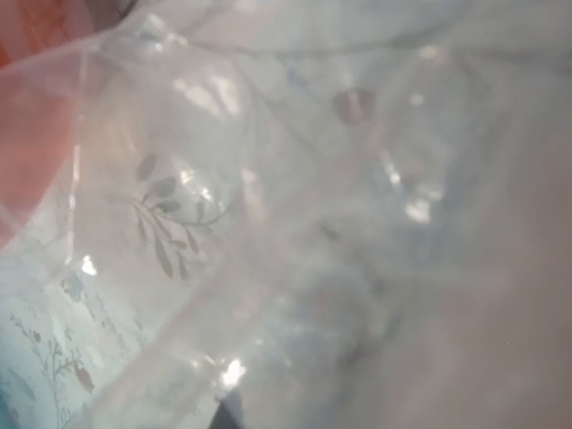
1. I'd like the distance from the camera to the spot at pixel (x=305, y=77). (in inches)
About 3.0 in.
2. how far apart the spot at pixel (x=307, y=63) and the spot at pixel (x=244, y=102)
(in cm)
About 1.6 cm.
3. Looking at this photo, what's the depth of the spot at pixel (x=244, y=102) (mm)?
About 86 mm.
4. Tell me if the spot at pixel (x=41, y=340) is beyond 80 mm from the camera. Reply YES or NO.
YES.
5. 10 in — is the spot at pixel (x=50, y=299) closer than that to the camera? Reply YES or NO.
YES.
